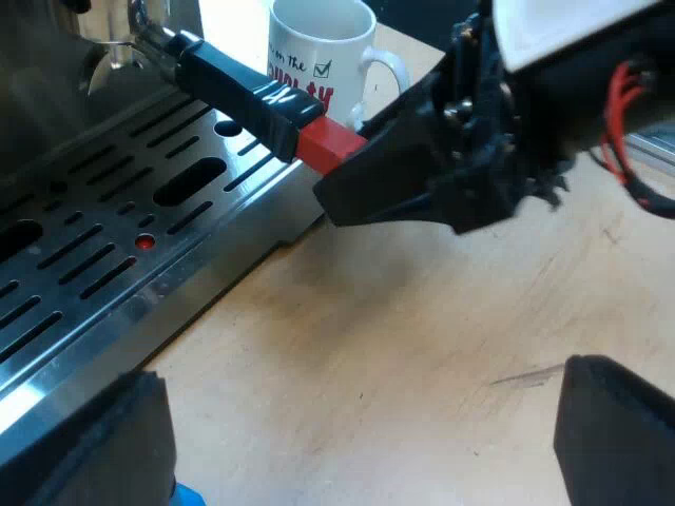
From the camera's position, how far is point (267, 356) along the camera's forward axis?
1.273 feet

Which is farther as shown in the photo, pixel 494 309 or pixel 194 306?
pixel 494 309

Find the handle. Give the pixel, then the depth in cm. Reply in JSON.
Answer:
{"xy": [243, 90], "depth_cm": 29.1}

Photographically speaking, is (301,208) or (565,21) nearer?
(565,21)

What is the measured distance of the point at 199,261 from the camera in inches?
14.28

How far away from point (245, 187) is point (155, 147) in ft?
0.220

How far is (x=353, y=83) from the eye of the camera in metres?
0.497

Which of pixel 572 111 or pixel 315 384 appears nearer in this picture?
pixel 572 111

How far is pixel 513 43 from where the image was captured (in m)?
0.210

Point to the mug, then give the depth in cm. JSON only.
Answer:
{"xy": [321, 42], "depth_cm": 46.0}

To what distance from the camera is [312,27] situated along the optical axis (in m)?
0.528

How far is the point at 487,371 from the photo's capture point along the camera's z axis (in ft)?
1.326

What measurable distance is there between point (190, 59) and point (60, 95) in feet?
0.396

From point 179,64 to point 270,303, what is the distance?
6.43 inches

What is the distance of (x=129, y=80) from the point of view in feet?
1.385

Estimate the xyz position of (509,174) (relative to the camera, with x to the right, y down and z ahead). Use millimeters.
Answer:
(49, -28, 192)

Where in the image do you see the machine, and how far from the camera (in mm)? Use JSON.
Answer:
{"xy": [158, 306], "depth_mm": 342}

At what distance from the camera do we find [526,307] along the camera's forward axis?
1.460 ft

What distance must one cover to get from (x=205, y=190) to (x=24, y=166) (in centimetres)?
10.5

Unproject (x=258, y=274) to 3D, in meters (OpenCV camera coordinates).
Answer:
(-0.059, 0.004, 0.430)

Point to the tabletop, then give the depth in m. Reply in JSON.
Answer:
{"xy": [401, 348], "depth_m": 0.406}
